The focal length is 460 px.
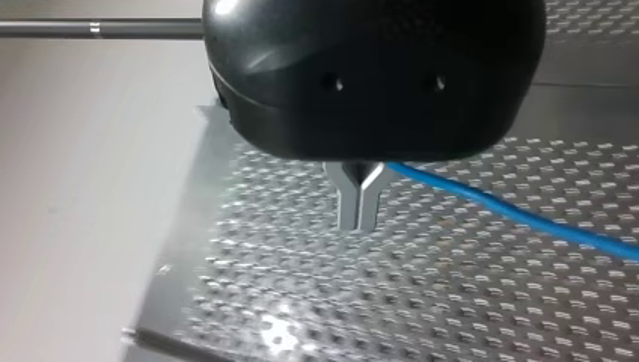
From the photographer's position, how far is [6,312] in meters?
0.47

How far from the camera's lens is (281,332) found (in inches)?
15.66

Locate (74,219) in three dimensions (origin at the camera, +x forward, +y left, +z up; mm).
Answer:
(504, 274, -26)

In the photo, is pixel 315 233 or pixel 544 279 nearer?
pixel 544 279

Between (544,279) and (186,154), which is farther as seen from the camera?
(186,154)

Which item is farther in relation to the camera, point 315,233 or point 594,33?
point 594,33

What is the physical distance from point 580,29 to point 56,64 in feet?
2.14

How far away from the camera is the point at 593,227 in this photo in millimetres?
384

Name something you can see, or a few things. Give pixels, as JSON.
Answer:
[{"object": "blue cable", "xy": [520, 219]}]

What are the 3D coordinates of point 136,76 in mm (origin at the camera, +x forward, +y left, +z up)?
(595, 244, 154)

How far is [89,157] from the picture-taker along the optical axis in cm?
55.0

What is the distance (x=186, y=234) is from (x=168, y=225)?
0.03 metres

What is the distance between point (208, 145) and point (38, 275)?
0.22 metres

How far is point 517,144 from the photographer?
43.3 centimetres

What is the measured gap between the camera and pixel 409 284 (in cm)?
39.4

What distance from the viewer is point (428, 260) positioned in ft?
1.31

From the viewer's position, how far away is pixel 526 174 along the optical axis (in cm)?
41.7

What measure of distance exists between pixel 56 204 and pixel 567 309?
52.5 centimetres
